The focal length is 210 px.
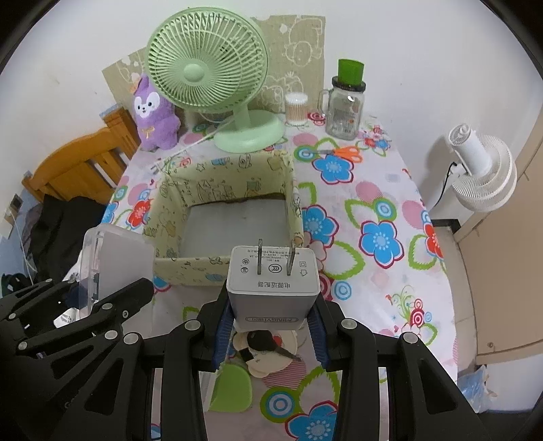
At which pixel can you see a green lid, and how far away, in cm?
(232, 387), 21.4 cm

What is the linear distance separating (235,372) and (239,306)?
0.203 m

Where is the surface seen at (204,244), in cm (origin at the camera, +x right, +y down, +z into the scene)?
(-10.4, 1.9, 32.2)

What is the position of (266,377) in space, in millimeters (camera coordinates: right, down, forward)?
(-4, 189, 223)

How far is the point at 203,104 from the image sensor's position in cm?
30.7

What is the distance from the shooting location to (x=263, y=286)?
85mm

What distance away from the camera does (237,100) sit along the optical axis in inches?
12.35

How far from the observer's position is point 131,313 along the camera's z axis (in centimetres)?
10.2

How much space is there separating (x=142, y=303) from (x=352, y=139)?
1.612 feet

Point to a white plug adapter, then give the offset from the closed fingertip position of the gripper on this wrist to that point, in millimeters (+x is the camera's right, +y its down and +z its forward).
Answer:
[273, 283], offset (0, -15, -43)

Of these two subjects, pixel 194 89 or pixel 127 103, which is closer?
pixel 194 89

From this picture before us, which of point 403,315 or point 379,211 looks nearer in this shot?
point 403,315

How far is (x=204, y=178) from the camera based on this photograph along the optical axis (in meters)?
0.298

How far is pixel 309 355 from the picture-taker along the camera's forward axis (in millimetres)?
235

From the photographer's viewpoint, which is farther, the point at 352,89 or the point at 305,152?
the point at 305,152

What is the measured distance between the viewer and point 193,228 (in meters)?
0.336

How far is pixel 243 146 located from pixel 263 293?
1.347ft

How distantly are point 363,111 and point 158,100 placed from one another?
0.561 metres

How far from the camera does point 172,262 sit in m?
0.208
